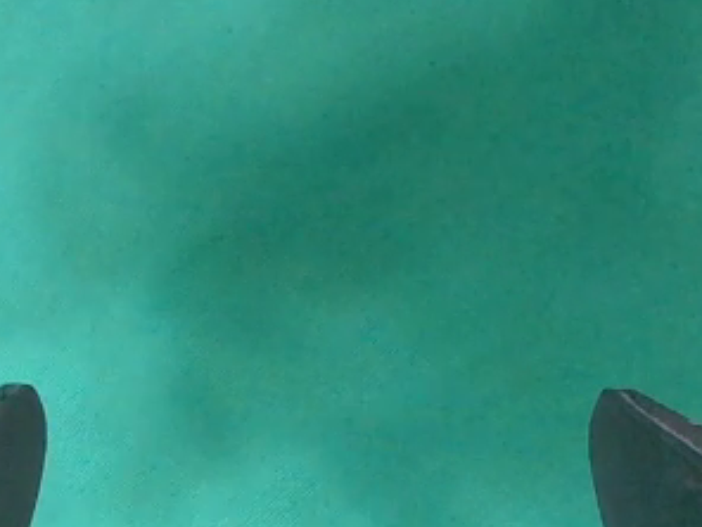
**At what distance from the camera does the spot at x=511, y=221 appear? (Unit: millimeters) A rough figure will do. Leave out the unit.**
185

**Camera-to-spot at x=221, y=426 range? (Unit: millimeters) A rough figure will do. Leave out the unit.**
196

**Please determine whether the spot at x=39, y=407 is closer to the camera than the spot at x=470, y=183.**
yes

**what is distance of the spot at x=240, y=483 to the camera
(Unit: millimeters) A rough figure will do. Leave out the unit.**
200

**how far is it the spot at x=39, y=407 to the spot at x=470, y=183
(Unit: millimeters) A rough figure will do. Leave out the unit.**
90

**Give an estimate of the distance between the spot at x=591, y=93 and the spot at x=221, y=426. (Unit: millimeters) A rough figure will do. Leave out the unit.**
100

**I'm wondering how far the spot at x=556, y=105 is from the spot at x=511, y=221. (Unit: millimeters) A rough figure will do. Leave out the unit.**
24

